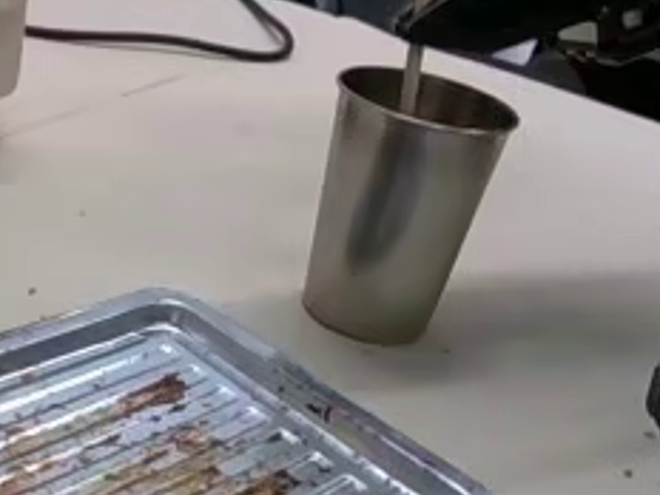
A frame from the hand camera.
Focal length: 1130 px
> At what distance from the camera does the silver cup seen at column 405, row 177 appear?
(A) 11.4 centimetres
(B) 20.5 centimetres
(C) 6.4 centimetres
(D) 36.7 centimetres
D
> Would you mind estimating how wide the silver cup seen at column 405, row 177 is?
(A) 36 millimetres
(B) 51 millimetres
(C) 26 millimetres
B
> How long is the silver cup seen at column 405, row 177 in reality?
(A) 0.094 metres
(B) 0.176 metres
A
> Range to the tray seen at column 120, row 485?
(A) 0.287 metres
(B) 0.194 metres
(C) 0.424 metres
A
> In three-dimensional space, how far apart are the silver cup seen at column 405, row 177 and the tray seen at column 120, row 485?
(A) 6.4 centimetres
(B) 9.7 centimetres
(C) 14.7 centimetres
C
